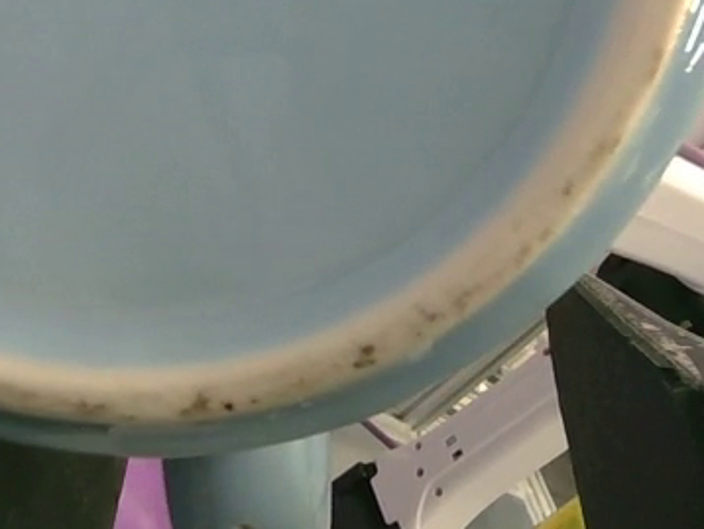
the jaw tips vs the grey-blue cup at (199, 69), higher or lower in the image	lower
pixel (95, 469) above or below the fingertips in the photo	below
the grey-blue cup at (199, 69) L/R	left
